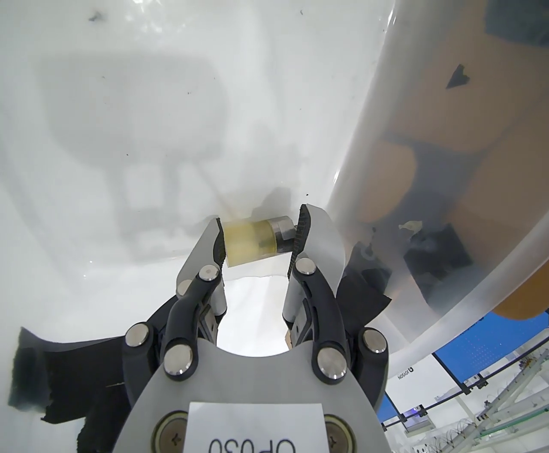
Q: What depth would a depth sensor at the camera report for the point at (280, 49)? Answer in a sentence.
A: The point at (280, 49) sits about 8.6 centimeters away.
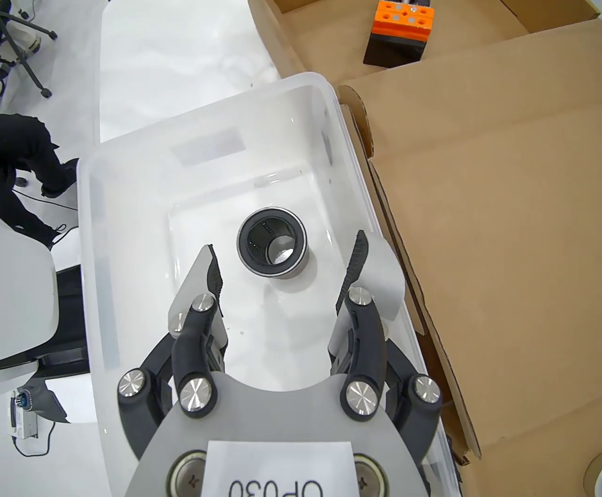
Q: What depth would a depth sensor at the camera report for the point at (455, 291)? Answer in a sentence.
A: The point at (455, 291) sits about 14.9 centimeters away.
